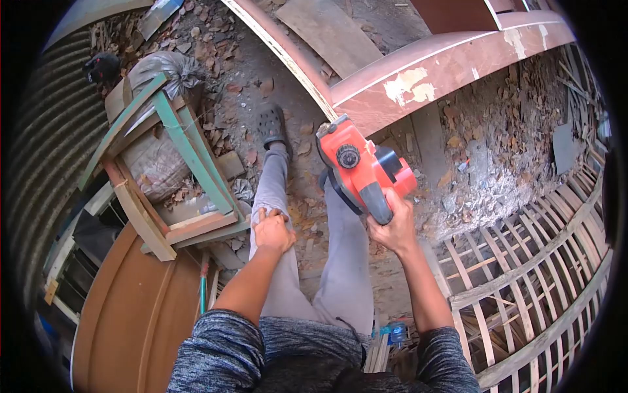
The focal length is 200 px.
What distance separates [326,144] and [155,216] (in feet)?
3.062

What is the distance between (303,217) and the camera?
1.183 m

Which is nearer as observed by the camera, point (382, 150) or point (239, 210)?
point (382, 150)

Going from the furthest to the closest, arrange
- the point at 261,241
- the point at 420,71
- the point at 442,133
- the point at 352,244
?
1. the point at 442,133
2. the point at 352,244
3. the point at 261,241
4. the point at 420,71

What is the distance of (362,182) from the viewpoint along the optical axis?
348 mm

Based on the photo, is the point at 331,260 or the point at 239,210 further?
the point at 239,210

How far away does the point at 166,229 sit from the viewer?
863 millimetres

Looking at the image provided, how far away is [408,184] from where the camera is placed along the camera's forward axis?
0.383 metres

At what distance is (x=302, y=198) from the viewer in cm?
108.6

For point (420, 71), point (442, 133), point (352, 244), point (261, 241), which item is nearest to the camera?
point (420, 71)

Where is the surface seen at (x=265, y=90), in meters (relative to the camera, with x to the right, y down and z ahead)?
(-0.191, -0.443, 0.723)

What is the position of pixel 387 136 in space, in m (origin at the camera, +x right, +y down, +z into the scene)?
(0.335, -0.276, 0.824)

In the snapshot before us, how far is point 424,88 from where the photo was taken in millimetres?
321

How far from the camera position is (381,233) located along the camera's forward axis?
0.333 meters

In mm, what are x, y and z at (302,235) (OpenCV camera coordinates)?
(-63, 238, 1302)

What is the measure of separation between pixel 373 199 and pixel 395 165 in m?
0.086

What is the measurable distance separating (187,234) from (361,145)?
2.806ft

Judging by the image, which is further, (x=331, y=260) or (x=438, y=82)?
(x=331, y=260)

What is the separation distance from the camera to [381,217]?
12.57 inches

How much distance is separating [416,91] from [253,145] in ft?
2.432

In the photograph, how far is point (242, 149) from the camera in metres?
0.882

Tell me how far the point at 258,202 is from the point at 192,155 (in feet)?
1.005

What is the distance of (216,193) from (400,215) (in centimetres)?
65.9
